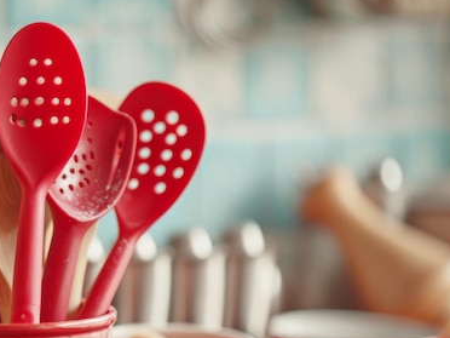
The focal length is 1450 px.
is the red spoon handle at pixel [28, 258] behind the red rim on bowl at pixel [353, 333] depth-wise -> Nope
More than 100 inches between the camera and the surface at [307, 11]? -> Nope
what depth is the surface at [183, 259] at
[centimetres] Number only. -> 138.7
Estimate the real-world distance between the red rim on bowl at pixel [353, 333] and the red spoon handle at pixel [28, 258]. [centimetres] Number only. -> 58.7
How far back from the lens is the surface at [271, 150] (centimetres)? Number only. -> 159.9
